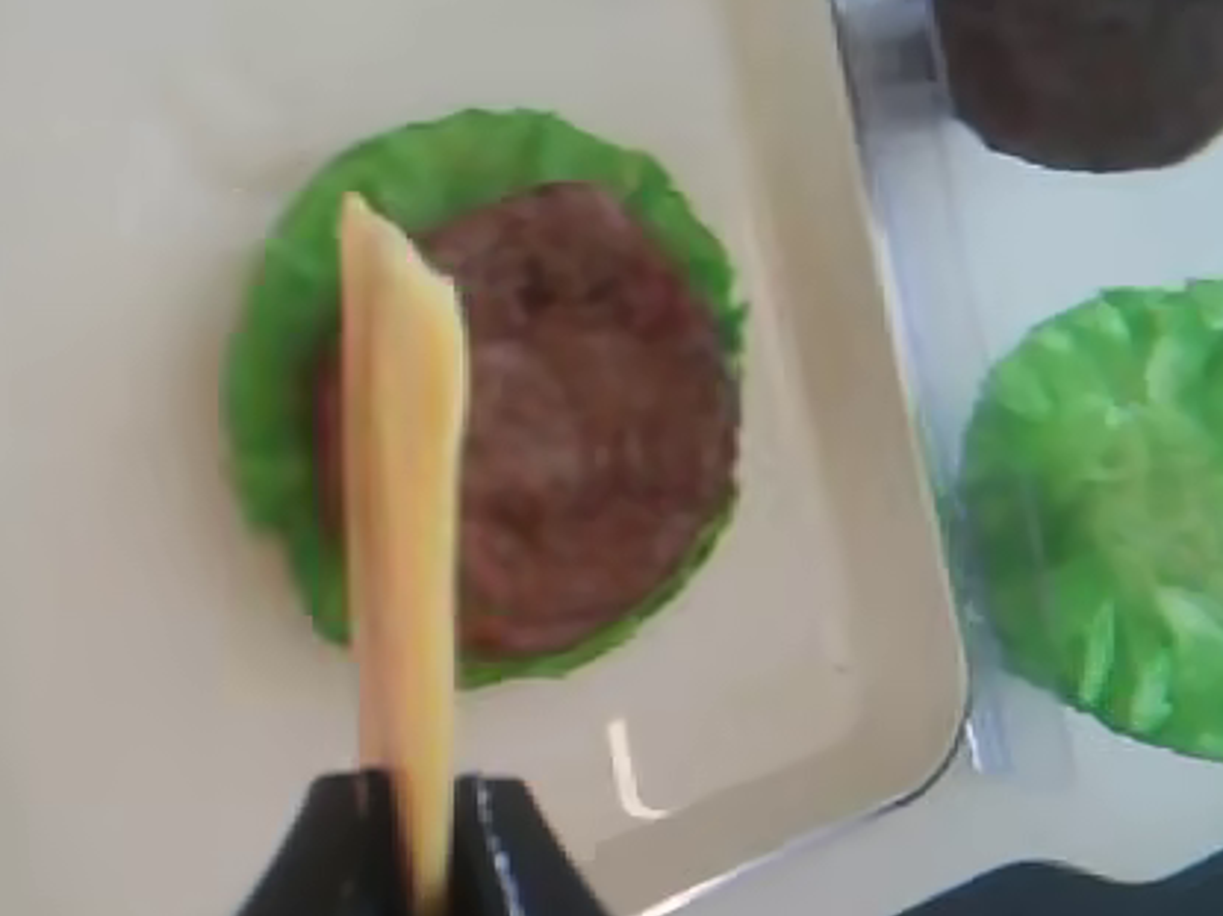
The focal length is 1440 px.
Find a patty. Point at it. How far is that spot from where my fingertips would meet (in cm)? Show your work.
Where the fingertips would meet: at (422, 838), depth ≈ 12.1 cm
Patty: at (605, 407), depth ≈ 28.4 cm
Ahead = object depth − fingertip depth = 28.4 − 12.1 = 16.3 cm
Right of the fingertips ≈ 3.7 cm
Down from the fingertips ≈ -4.7 cm
Straight-line distance = √(ahead² + right² + down²) = √(16.3² + 3.7² + (-4.7)²) = 17.4 cm
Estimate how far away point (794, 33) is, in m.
0.34
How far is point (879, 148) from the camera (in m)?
0.36
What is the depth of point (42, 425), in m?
0.28
